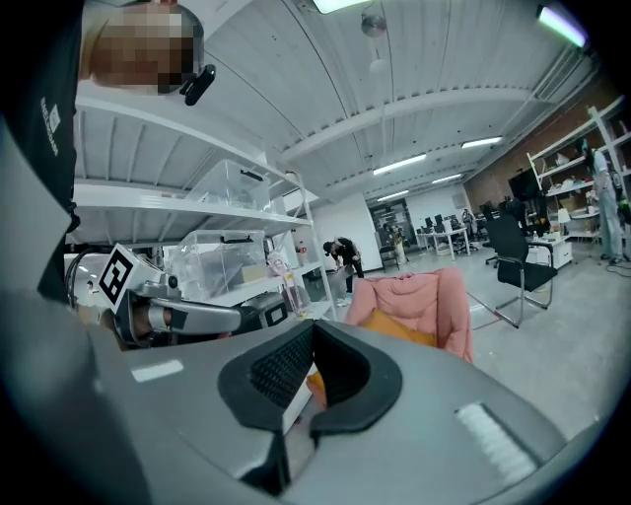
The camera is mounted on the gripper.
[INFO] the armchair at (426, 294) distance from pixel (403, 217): 548 centimetres
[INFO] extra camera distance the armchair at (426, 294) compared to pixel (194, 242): 15 centimetres
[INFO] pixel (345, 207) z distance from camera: 518 centimetres
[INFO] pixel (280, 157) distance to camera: 229 centimetres
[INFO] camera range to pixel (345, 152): 268 centimetres
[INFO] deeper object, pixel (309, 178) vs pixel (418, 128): Pixel (309, 178)
